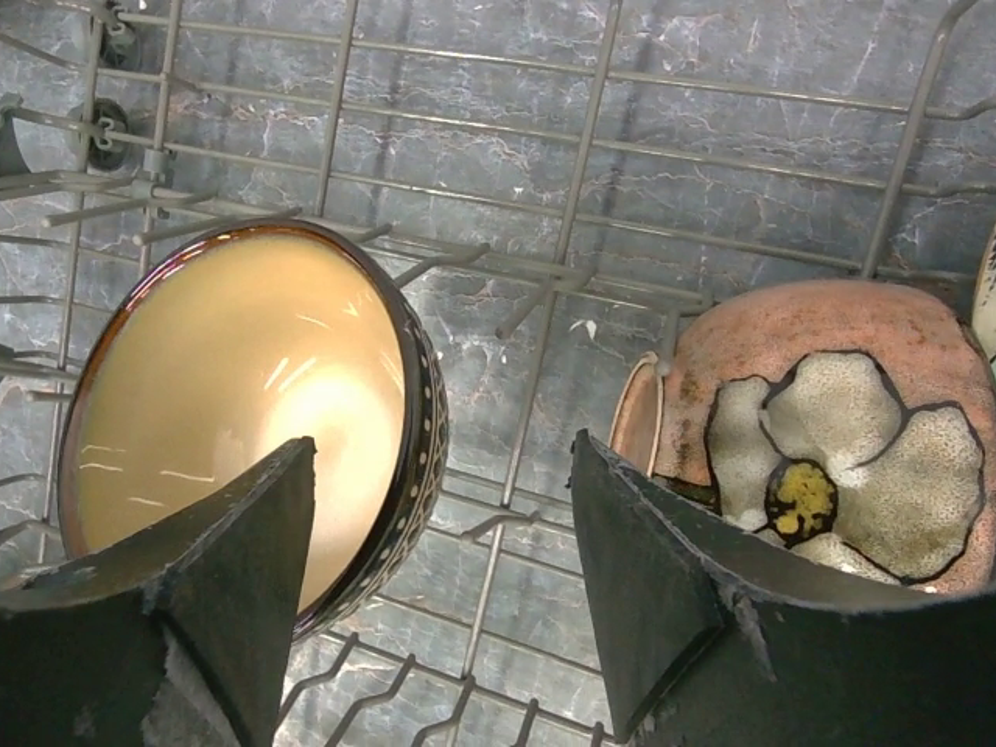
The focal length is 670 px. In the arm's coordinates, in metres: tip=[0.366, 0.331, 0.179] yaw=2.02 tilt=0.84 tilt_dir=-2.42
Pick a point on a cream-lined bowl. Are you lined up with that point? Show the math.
Cream-lined bowl: pixel (262, 349)
Spot straight below the gripper: (552, 380)
Gap right in the image ~ -0.054 m
Gap up in the image ~ 0.022 m
Image right, in the arm's axes = (cos(yaw), sin(yaw)) = (cos(2.02), sin(2.02)) = (-0.434, 0.901)
Image up, in the arm's axes = (-sin(yaw), cos(yaw)) = (-0.901, -0.434)
Move = gap right * image right + gap up * image up = -0.054 * (-0.434, 0.901) + 0.022 * (-0.901, -0.434) = (0.004, -0.058) m
Target = tip + move = (0.366, 0.331) + (0.004, -0.058) = (0.370, 0.273) m
Length of the move = sqrt(0.004**2 + (-0.058)**2) = 0.058 m
Lined up (within 0.02 m)? 0.058 >= 0.02, so no
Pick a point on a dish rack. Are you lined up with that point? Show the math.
Dish rack: pixel (431, 669)
Spot straight below the gripper: (552, 380)
Gap right in the image ~ -0.061 m
Gap up in the image ~ -0.153 m
Image right, in the arm's axes = (cos(yaw), sin(yaw)) = (cos(2.02), sin(2.02)) = (-0.434, 0.901)
Image up, in the arm's axes = (-sin(yaw), cos(yaw)) = (-0.901, -0.434)
Move = gap right * image right + gap up * image up = -0.061 * (-0.434, 0.901) + (-0.153) * (-0.901, -0.434) = (0.164, 0.011) m
Target = tip + move = (0.366, 0.331) + (0.164, 0.011) = (0.530, 0.342) m
Length of the move = sqrt(0.164**2 + 0.011**2) = 0.164 m
Lined up (within 0.02 m)? 0.164 >= 0.02, so no
